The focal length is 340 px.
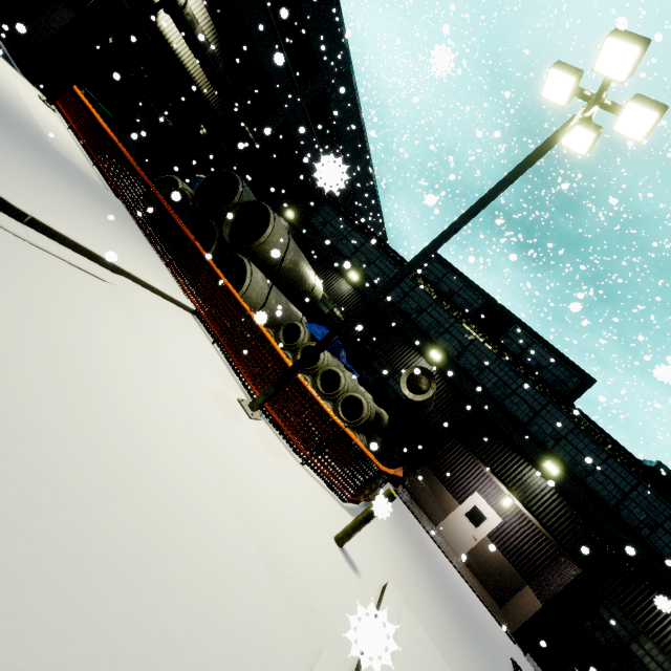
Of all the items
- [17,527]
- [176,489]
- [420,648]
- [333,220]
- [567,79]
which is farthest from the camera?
[333,220]

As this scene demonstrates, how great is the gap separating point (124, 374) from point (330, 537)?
426cm

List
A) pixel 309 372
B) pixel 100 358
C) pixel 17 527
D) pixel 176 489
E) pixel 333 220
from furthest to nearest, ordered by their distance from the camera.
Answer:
pixel 333 220 > pixel 309 372 > pixel 100 358 > pixel 176 489 > pixel 17 527

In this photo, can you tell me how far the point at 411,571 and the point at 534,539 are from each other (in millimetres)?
9451

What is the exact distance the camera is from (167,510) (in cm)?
344

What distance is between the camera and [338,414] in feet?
33.4

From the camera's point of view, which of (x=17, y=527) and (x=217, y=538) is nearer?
(x=17, y=527)

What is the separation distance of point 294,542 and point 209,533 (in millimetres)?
1496

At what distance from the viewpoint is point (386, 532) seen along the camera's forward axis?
28.8 feet

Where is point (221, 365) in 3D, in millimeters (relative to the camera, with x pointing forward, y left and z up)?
(7715, 2616, -687)

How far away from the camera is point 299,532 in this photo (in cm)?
507

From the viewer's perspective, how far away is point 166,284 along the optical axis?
323 inches

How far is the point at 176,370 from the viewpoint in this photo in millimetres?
5672

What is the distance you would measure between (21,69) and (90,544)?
20.2m

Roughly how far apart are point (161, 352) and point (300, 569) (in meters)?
3.98

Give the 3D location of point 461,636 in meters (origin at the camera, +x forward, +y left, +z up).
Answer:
(7.65, -2.88, -6.88)

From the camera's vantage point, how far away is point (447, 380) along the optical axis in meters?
15.1

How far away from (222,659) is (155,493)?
157 cm

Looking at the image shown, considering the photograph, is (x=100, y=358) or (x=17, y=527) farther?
(x=100, y=358)

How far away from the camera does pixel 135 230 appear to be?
963 cm

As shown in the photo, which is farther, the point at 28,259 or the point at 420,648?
the point at 420,648

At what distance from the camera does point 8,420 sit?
9.02ft

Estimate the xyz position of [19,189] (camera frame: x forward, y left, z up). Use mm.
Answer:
(5398, 5086, 2353)
